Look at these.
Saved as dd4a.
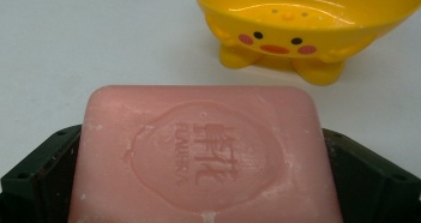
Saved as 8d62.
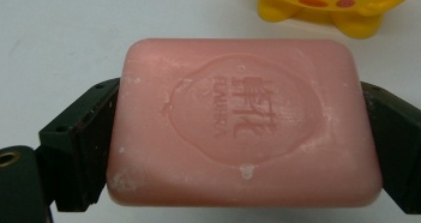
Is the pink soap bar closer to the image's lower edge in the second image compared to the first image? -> No
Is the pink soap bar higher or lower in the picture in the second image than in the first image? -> Higher
